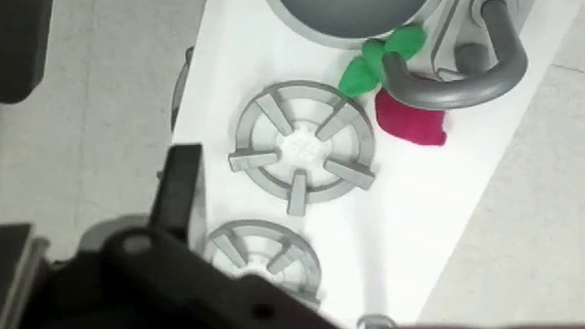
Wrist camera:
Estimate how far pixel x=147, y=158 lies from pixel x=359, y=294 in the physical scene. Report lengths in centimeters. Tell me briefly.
Straight-line distance, pixel x=359, y=294 to pixel x=147, y=158: 63.1 centimeters.

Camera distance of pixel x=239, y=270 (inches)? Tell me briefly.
From the lens, pixel x=239, y=270 is about 31.7 inches away.

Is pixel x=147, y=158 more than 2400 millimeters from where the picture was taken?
no

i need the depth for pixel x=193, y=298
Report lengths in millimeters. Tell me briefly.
The distance from the camera to pixel x=193, y=298 is 96 millimeters.

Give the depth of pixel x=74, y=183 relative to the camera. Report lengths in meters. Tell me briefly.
The depth of pixel x=74, y=183 is 1.378 meters.

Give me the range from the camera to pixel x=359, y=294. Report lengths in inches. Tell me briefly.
The z-distance from the camera to pixel x=359, y=294 is 32.0 inches.

